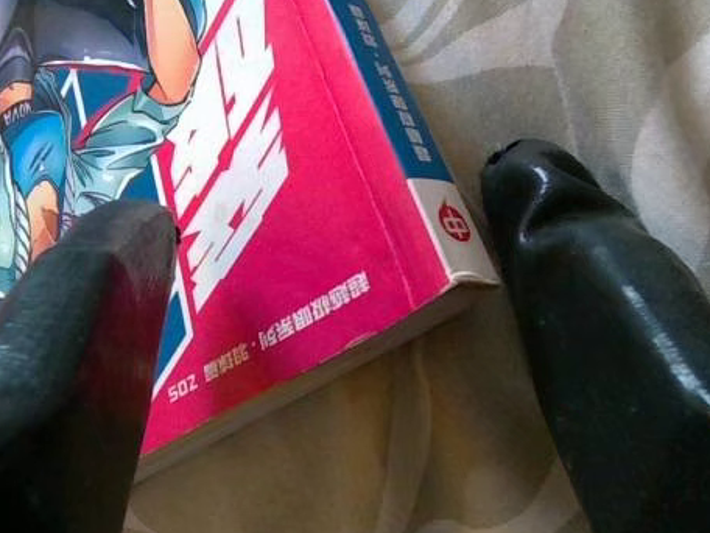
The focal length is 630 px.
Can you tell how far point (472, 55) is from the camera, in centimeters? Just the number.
9.3
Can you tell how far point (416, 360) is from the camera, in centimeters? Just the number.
9.8
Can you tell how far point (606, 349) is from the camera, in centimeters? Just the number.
7.0
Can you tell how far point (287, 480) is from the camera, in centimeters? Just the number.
11.0
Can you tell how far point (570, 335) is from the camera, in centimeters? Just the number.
7.8
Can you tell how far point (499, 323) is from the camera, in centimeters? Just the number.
9.3
